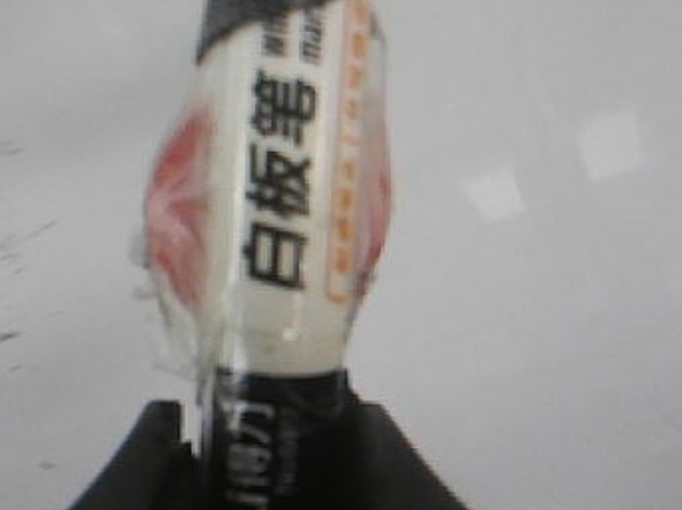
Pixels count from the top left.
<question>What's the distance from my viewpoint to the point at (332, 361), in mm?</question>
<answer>102mm.</answer>
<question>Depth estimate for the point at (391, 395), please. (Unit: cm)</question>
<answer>32.8cm.</answer>
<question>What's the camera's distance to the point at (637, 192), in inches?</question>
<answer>11.9in.</answer>
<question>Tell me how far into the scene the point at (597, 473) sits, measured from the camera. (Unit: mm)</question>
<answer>371mm.</answer>
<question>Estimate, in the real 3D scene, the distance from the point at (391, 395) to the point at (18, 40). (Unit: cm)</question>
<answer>16.6cm.</answer>
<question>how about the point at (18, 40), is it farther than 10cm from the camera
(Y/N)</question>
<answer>Y.</answer>
